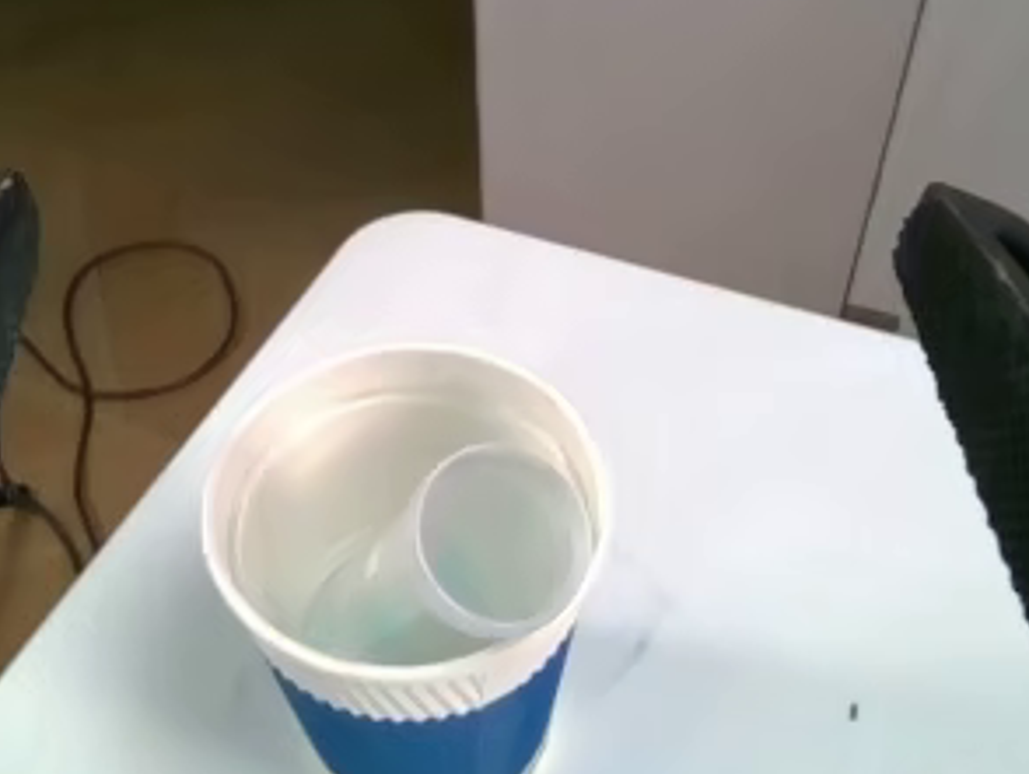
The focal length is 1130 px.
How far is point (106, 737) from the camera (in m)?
0.280
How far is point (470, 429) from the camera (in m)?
0.234
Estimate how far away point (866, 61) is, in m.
1.035
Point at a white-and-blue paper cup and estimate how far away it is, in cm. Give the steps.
Location: (425, 733)
Opposite edges: (206, 511), (572, 628)
Apparent size = √((572 - 206)² + (628 - 511)²) = 384 px
Physical size ≈ 7.1 cm
Distance = focal length × physical size / apparent size = 1130 × 7.1 / 384 = 20.9 cm
